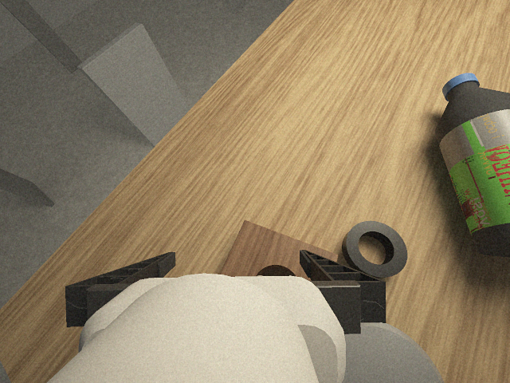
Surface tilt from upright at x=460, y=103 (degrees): 32°
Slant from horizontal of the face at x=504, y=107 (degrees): 11°
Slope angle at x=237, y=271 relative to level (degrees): 0°
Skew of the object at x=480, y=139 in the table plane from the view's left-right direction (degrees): 83°
